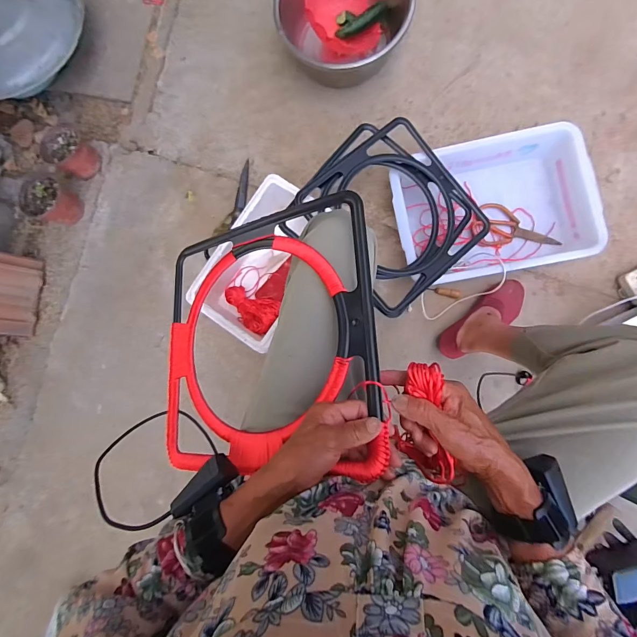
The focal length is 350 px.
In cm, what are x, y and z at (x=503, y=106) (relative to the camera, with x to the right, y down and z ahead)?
(46.6, -53.6, 87.9)

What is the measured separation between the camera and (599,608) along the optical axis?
0.30 meters

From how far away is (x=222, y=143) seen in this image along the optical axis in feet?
3.02

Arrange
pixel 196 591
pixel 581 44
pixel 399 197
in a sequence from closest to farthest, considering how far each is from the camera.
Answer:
pixel 196 591, pixel 399 197, pixel 581 44

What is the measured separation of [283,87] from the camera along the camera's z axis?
0.91 metres

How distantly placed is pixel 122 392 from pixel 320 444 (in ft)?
2.71

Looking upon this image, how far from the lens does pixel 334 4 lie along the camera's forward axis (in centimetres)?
87.6

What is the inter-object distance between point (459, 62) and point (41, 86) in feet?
3.63

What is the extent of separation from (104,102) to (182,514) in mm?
1129

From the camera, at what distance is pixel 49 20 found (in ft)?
2.84

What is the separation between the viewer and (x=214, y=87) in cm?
92.6

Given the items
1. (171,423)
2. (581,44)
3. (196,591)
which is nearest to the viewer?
(196,591)

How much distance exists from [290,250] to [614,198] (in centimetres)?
88.1

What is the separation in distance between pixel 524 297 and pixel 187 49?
1.08 meters

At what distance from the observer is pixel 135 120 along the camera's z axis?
0.96 m

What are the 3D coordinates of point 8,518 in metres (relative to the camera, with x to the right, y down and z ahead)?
(-0.855, 0.553, 0.962)

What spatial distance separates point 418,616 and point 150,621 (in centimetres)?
21.5

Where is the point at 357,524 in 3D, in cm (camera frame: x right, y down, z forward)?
(3.3, 17.2, 29.1)

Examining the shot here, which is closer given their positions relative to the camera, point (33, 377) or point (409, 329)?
point (409, 329)

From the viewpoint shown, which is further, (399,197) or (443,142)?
(443,142)

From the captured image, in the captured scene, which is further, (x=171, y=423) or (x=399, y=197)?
(x=399, y=197)

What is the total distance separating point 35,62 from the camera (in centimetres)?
87.1

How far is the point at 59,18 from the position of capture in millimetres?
872
